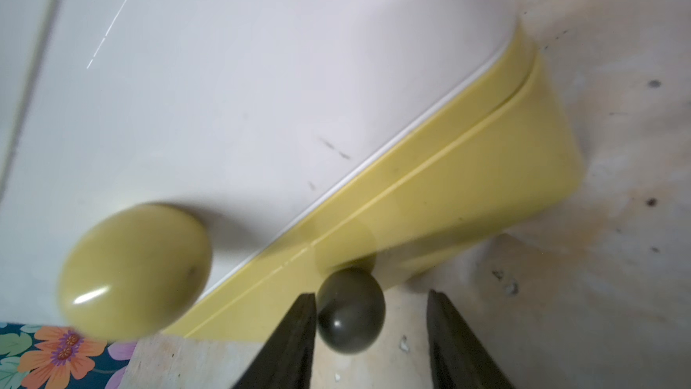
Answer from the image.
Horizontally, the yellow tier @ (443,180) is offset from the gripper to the right.
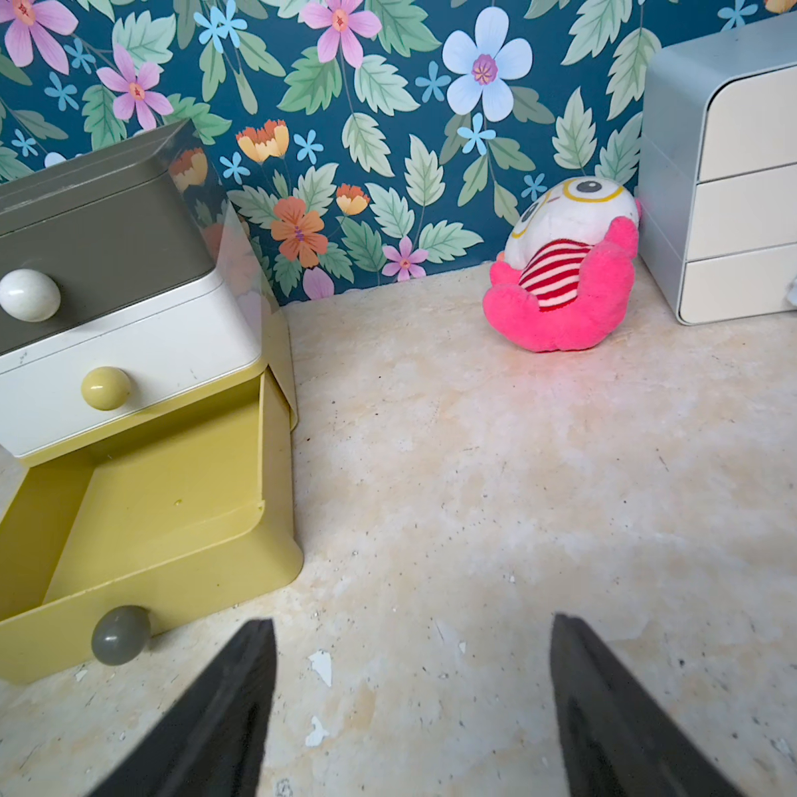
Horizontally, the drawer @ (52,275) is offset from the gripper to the left.
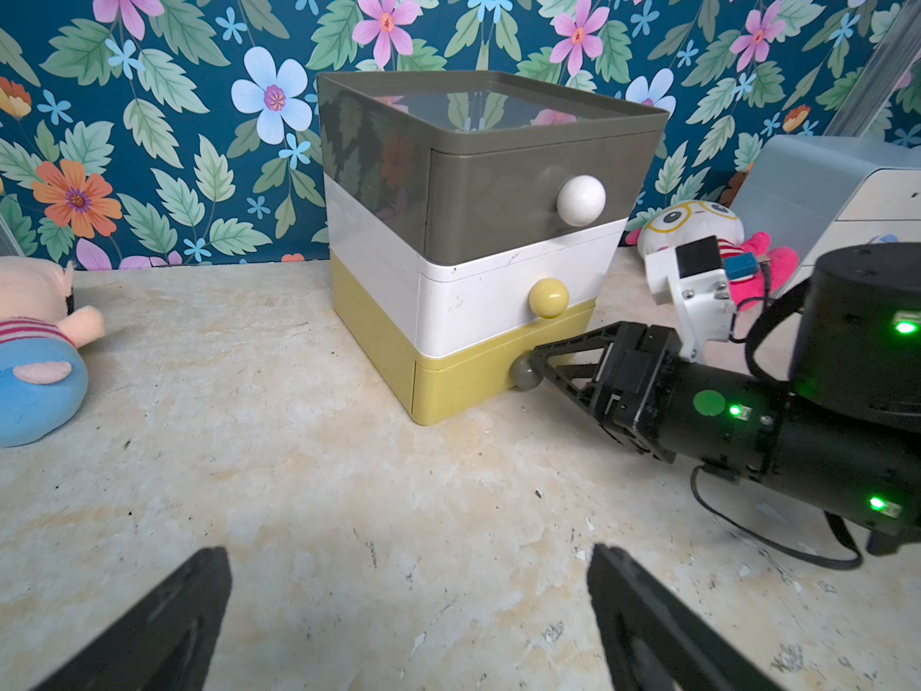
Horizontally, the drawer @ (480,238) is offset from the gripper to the right.
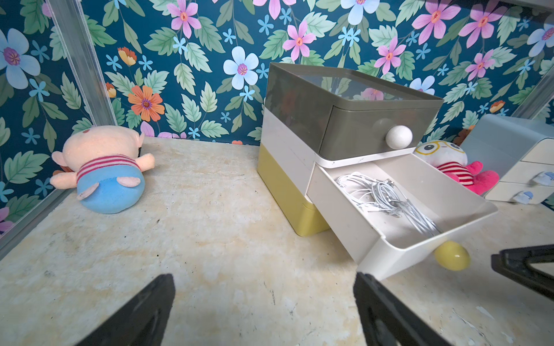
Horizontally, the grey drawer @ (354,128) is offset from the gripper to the right.
